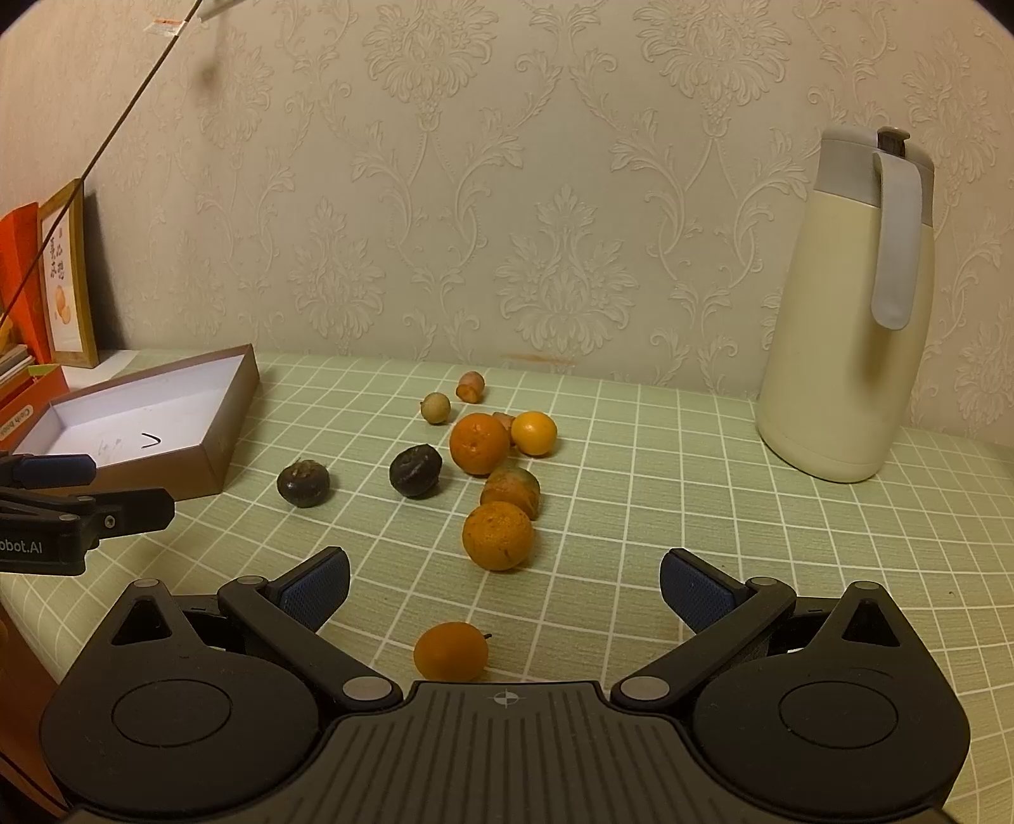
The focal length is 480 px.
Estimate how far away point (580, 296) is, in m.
0.449
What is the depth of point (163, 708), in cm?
4.3
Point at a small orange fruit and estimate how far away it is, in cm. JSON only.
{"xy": [498, 533], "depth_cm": 25.4}
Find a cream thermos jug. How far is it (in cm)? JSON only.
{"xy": [857, 296], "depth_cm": 24.4}
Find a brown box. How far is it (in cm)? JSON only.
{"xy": [166, 424], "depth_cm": 41.8}
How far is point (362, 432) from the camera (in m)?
0.398
